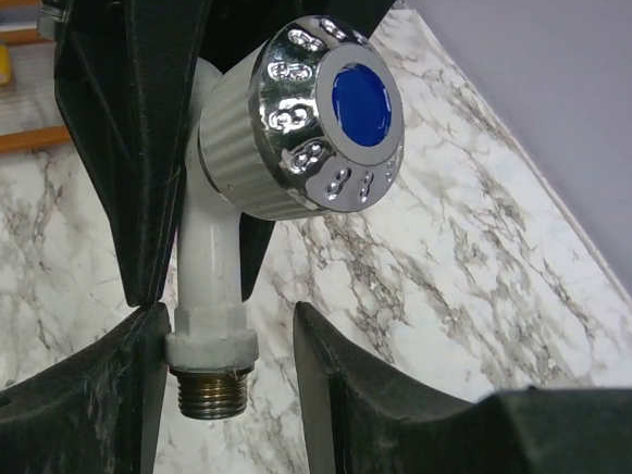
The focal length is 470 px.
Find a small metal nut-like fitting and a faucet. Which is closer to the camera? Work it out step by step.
Small metal nut-like fitting: at (213, 390), depth ≈ 12.6 cm
Faucet: at (296, 119), depth ≈ 8.8 cm
Compare the depths: 8.8 < 12.6
Closer to the camera: faucet
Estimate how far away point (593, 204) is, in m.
0.594
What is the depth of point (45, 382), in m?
0.084
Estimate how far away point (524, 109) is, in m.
0.655
